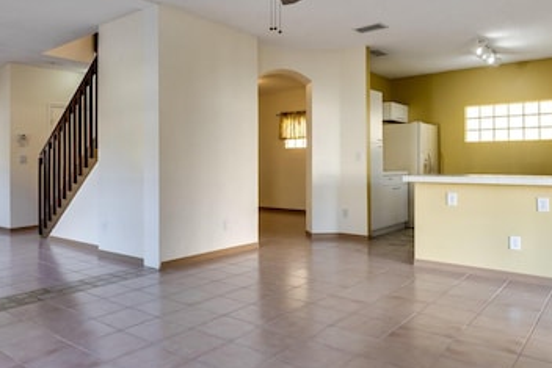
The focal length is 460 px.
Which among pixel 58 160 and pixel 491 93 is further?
pixel 491 93

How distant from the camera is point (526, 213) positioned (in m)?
5.05

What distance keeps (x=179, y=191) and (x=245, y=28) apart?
2298 mm

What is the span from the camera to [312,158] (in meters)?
7.45

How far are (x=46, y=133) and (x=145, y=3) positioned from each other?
4265 mm

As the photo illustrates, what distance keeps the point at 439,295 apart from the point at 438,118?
5.66m

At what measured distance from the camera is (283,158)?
35.6 ft

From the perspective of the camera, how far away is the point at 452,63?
8.53 m

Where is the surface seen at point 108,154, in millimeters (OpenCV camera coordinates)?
(-2023, -360, 5336)

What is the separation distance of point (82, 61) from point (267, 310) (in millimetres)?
5479

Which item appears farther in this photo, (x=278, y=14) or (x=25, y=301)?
(x=278, y=14)

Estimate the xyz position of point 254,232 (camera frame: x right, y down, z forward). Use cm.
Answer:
(-32, 64, 632)

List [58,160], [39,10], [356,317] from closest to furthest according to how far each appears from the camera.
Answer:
[356,317], [39,10], [58,160]

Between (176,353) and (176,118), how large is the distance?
2.82 meters

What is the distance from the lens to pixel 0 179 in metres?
7.45

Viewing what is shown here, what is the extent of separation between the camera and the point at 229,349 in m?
2.99

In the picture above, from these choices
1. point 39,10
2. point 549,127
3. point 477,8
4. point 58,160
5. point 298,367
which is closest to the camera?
point 298,367

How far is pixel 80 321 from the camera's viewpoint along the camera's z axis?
11.0 ft

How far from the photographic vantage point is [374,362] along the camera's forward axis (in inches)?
116

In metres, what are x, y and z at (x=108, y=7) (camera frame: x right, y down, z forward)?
(-1.80, -1.91, 4.67)

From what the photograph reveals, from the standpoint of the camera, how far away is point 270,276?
492 cm

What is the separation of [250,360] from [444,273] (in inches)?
123

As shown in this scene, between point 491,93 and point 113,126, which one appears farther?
point 491,93
